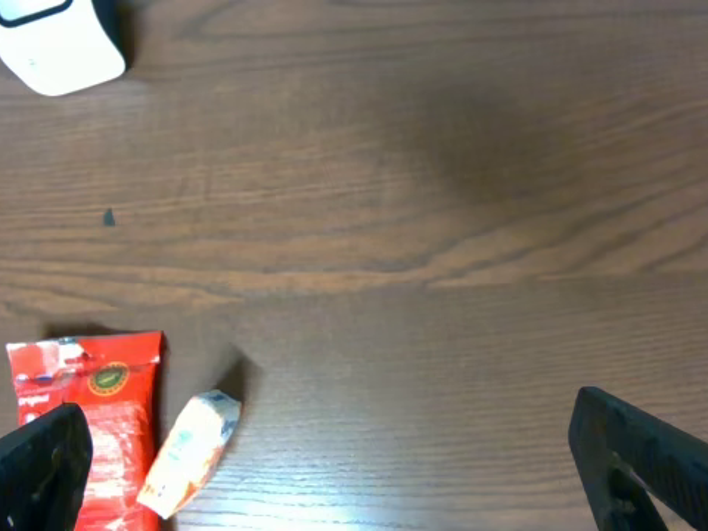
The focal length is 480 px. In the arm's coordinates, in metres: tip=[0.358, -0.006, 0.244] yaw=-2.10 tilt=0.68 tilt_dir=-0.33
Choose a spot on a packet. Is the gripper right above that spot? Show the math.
Packet: pixel (89, 370)
Going straight down, the gripper lands at: (376, 397)
Offset right in the picture ≈ -0.205 m
Offset up in the picture ≈ 0.017 m
Picture right, in the arm's axes = (cos(yaw), sin(yaw)) = (cos(-2.10), sin(-2.10)) = (-0.505, -0.863)
Picture up, in the arm's axes = (-sin(yaw), cos(yaw)) = (0.863, -0.505)
Move = offset right * picture right + offset up * picture up = -0.205 * (-0.505, -0.863) + 0.017 * (0.863, -0.505) = (0.118, 0.168) m
Target = tip + move = (0.358, -0.006) + (0.118, 0.168) = (0.476, 0.162) m
Distance to move = sqrt(0.118^2 + 0.168^2) = 0.205 m
Lined up (within 0.02 m)? 0.205 >= 0.02, so no
